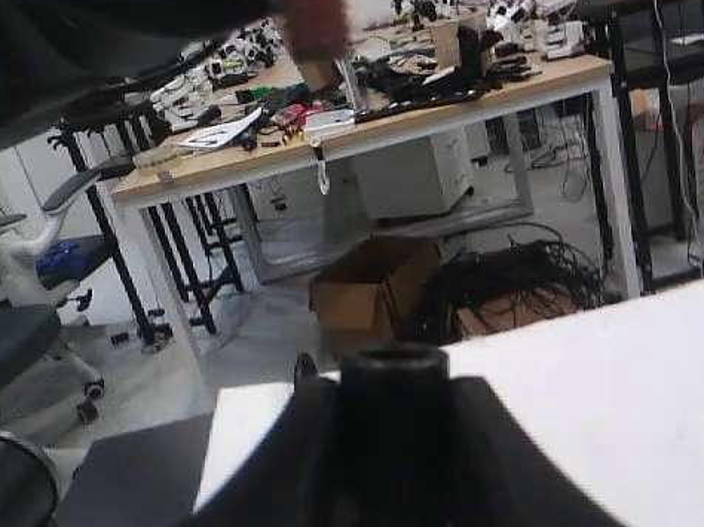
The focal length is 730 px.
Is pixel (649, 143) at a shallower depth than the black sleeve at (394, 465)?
No

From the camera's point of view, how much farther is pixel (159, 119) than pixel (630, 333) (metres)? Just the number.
1.6

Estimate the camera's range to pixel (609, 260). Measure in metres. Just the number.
2.1

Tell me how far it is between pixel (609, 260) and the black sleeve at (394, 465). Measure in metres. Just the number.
2.2

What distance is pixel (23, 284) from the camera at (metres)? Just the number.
2.3

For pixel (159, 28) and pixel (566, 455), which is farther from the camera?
pixel (566, 455)

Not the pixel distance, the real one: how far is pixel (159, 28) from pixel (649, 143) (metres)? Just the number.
2.1

